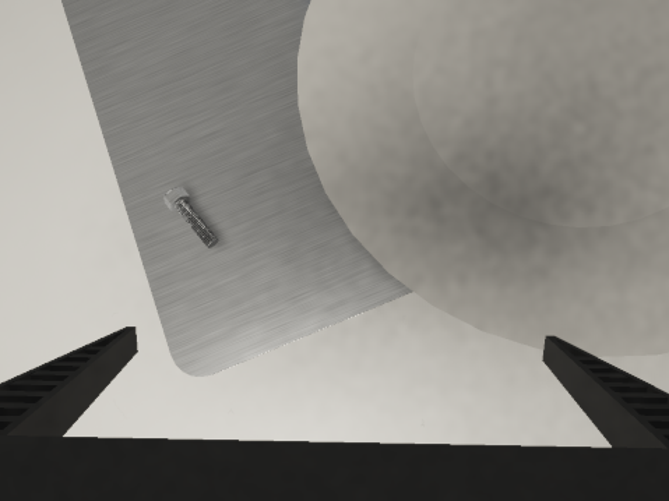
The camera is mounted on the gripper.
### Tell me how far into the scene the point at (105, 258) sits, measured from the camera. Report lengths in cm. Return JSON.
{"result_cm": 21.6}

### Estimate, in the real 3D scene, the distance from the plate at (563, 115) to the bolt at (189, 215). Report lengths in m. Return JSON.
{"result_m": 0.173}

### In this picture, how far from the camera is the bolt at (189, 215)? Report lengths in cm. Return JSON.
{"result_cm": 20.4}

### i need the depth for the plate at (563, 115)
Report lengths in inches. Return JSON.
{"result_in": 7.8}

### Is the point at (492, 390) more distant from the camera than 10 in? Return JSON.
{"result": false}

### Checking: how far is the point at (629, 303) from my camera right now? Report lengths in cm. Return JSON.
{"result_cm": 17.5}

